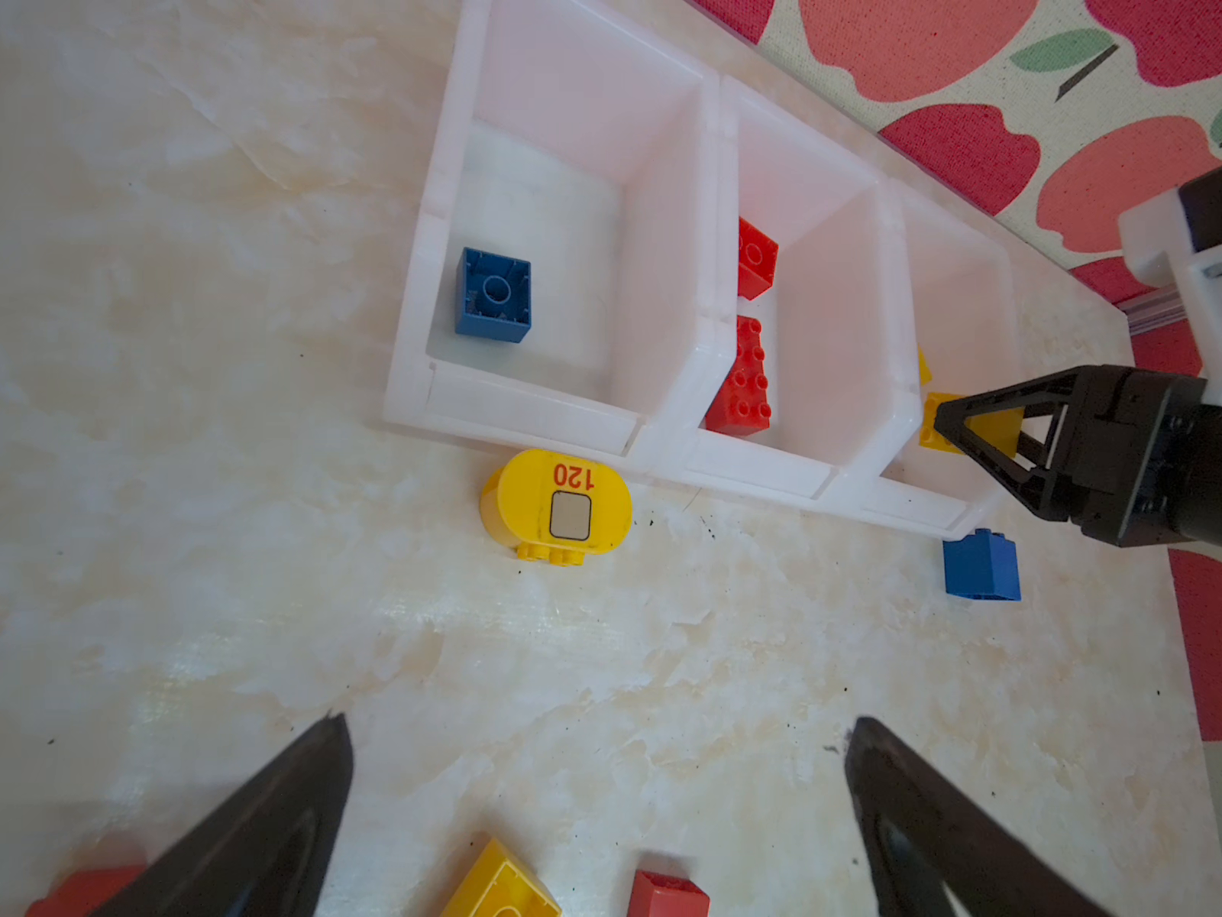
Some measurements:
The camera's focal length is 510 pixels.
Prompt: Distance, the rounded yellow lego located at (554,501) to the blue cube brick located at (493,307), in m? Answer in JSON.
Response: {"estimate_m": 0.089}

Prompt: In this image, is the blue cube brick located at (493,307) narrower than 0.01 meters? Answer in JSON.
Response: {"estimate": false}

